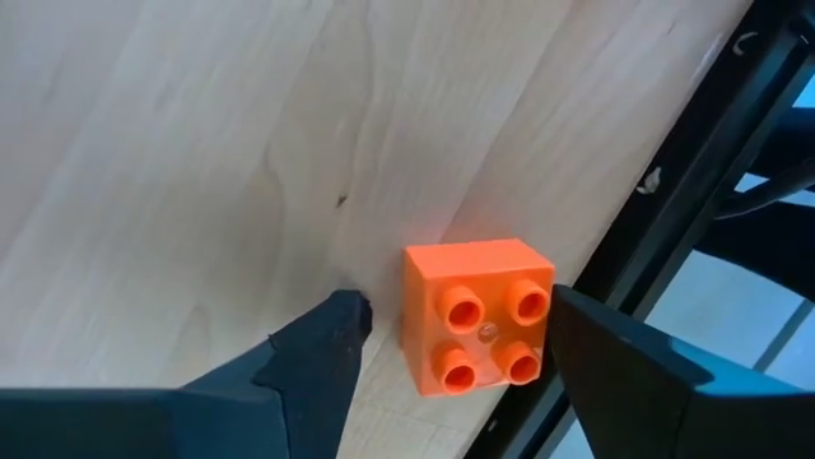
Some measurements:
How long is a straight line from the fingertips to the small red-orange block at (478, 316)?
A. 4.1cm B. 2.4cm
-> B
